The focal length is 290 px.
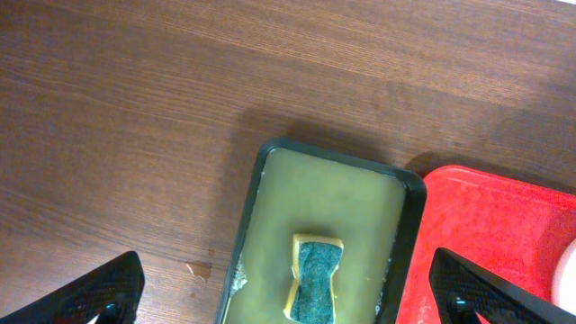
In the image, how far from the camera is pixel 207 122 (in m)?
0.351

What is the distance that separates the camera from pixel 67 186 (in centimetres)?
34.3

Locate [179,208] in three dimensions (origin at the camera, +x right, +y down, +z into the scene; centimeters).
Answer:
(-13.0, 5.4, 34.6)

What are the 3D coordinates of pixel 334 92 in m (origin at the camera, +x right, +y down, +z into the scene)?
(0.055, -0.086, 0.357)

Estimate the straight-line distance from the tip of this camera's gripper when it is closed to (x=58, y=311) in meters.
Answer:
0.059

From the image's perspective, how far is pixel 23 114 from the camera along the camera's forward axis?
0.346 m

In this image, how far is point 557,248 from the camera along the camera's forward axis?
35.4 cm

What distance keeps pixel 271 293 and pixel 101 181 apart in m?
0.241

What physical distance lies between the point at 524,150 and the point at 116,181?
0.500 meters

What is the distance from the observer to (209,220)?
0.346 metres

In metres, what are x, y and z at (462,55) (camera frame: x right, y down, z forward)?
(0.217, -0.135, 0.363)

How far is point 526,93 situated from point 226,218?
40.3cm

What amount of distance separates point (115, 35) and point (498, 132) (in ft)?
1.596

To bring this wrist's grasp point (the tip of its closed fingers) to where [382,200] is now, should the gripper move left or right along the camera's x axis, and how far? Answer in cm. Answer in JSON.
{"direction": "right", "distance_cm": 11.2}

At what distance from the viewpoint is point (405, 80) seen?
0.360 m

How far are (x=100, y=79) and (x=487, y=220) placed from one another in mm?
500

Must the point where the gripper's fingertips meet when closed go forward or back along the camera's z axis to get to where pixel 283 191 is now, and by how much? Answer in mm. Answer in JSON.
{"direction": "forward", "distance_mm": 250}

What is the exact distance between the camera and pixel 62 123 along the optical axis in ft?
1.136

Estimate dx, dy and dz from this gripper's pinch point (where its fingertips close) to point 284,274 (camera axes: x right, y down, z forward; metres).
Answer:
(-0.004, 0.097, 0.248)

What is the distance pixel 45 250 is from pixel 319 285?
12.66 inches

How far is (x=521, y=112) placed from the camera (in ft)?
1.188

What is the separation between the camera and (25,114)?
1.134 ft
